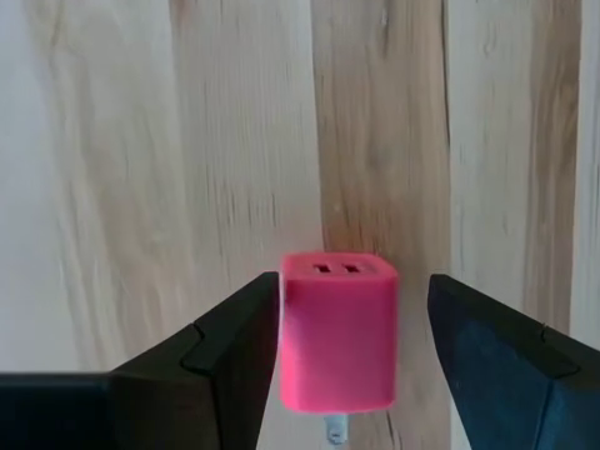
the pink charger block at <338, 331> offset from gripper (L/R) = left: 0.005 metres
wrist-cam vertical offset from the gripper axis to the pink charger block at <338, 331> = down: 0.007 metres
